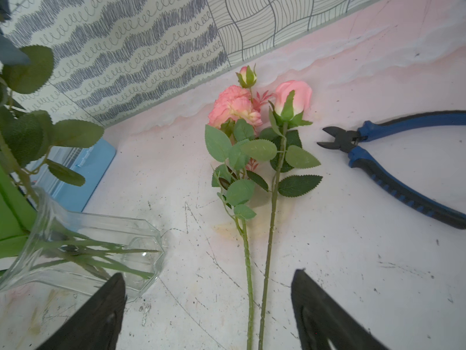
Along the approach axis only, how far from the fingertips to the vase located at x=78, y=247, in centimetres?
9.7 cm
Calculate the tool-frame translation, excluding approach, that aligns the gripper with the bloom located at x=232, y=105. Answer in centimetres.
3.5 cm right, 4.3 cm up
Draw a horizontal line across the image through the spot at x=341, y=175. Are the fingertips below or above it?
below
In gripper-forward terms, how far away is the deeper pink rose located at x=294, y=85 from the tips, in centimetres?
23.2 cm
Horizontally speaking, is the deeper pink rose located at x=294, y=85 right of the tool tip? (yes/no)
yes
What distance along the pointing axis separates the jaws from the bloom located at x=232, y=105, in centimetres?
22.1 cm
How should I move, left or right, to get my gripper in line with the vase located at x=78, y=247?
left
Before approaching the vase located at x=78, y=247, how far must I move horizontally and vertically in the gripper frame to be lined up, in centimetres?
14.3 cm left, 8.1 cm down
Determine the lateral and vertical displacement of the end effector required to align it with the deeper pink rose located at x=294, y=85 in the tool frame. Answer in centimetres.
12.2 cm right, 6.5 cm up
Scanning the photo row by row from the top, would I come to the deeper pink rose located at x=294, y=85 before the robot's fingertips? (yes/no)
yes
